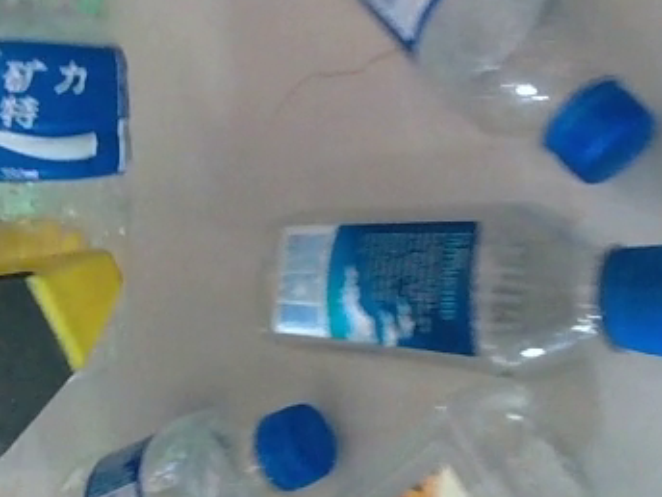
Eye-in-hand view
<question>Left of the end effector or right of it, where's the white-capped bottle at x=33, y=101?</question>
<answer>left</answer>
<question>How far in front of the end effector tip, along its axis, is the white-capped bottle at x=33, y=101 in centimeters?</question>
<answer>15.7</answer>
